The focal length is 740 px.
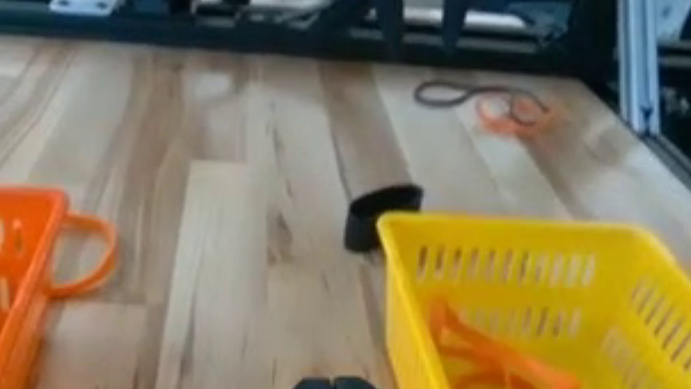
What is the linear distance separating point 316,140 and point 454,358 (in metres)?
0.221

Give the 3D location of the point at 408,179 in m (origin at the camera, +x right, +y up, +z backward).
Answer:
(0.036, 0.008, -0.454)

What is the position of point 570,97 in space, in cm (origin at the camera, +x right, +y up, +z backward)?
(17.7, 7.5, -62.5)

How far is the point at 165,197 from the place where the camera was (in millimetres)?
396

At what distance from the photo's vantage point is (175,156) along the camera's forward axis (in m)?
0.442

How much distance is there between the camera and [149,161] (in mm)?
432

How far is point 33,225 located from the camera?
0.897ft

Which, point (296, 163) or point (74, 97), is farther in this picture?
point (74, 97)

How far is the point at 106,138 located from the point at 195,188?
0.269ft

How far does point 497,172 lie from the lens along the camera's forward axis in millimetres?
480

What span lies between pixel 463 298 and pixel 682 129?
458 mm

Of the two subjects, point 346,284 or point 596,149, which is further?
point 596,149

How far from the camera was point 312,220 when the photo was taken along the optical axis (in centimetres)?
39.7

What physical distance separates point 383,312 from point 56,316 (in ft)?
0.470

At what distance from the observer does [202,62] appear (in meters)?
0.585

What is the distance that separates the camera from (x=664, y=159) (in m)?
0.534

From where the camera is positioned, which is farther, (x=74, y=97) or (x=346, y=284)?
(x=74, y=97)

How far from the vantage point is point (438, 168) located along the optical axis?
47.6 cm

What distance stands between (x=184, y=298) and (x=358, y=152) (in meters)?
0.192

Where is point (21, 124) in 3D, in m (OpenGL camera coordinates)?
(-0.202, 0.044, -0.453)

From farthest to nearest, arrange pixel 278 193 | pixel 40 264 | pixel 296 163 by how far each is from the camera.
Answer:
pixel 296 163 > pixel 278 193 > pixel 40 264

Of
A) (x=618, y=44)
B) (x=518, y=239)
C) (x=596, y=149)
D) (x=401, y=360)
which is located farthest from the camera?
(x=618, y=44)

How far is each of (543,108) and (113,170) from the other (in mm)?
332
